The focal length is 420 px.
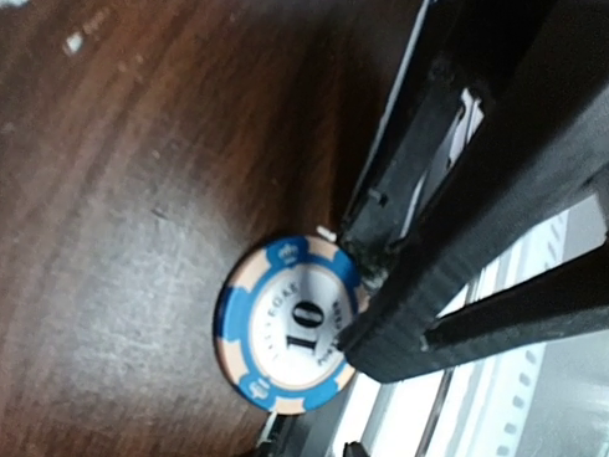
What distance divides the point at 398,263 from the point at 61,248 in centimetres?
5.8

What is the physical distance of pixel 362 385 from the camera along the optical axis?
103mm

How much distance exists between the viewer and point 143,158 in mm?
72

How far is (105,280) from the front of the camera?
2.63 inches

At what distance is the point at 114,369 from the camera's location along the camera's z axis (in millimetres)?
67

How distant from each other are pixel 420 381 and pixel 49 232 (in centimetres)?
10.7

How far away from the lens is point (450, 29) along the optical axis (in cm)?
8.0

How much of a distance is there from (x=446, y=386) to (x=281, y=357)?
0.072 meters

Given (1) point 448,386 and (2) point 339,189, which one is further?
(1) point 448,386

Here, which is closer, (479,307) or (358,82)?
(479,307)

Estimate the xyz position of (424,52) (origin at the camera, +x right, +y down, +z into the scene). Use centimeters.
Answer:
(2.8, -4.1, 8.9)

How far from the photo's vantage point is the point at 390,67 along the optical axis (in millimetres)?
116

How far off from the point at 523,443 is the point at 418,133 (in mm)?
173

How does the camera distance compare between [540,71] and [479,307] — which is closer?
[540,71]

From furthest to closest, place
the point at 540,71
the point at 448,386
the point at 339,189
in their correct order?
the point at 448,386, the point at 339,189, the point at 540,71

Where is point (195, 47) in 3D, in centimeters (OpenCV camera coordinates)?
(-2.2, -3.7, 7.8)

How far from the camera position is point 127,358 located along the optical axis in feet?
0.224

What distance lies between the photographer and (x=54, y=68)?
0.200 feet

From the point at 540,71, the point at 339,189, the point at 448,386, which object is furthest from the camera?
the point at 448,386

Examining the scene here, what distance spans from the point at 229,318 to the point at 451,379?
0.087m

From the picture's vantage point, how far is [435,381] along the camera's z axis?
0.123 metres

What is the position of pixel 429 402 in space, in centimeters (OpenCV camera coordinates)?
(4.0, 5.5, 12.1)

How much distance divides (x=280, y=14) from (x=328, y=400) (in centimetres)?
9.3
